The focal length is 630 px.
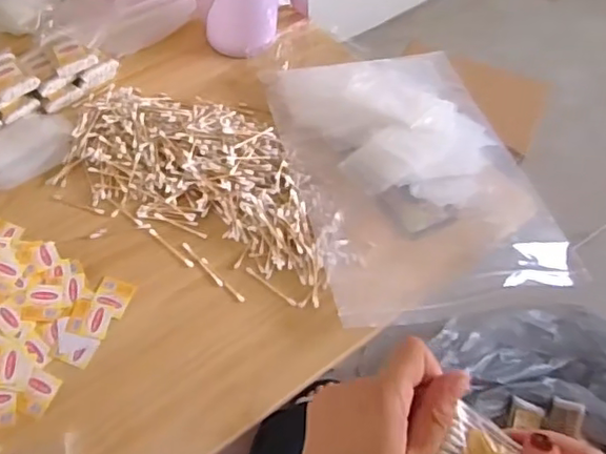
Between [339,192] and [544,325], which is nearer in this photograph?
[339,192]

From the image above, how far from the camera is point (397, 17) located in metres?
1.81

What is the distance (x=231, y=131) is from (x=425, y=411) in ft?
1.59

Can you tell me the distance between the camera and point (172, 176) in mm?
748

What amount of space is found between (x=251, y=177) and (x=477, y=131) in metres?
0.30

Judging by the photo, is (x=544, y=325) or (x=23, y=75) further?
(x=544, y=325)

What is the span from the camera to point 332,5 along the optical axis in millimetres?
1705

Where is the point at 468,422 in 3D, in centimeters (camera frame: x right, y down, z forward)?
(9.2, 11.0, 38.5)

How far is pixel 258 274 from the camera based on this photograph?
28.06 inches

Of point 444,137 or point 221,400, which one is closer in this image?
point 221,400

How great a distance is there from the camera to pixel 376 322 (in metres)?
0.68

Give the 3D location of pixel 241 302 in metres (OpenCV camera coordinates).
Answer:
(-0.070, 0.080, 0.694)

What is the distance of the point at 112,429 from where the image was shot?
60.8cm

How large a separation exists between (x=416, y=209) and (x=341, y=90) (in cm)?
20.0

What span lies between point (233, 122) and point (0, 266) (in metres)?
0.33

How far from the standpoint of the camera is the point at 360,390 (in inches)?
14.94

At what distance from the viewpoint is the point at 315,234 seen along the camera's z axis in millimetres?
719

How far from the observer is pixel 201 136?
0.76 meters

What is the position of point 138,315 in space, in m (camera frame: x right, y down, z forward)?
(-0.179, 0.095, 0.674)

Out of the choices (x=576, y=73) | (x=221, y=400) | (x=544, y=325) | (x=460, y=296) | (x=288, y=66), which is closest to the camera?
(x=221, y=400)

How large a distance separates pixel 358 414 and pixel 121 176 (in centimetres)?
48.3

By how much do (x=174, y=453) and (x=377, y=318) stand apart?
9.65 inches

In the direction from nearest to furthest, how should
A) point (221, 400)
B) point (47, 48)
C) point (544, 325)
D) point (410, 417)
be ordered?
point (410, 417)
point (221, 400)
point (47, 48)
point (544, 325)
